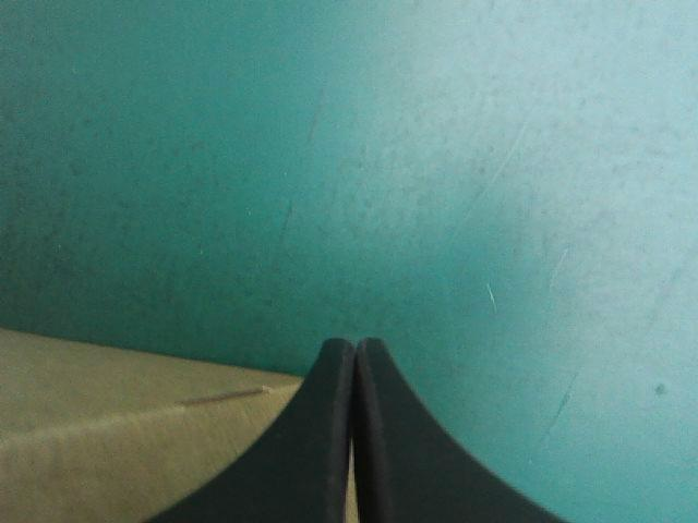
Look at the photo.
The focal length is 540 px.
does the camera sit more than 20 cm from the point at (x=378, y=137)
Yes
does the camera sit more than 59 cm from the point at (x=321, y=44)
No
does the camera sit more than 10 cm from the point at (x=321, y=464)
No
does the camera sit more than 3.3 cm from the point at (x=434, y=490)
Yes
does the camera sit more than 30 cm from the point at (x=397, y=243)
No
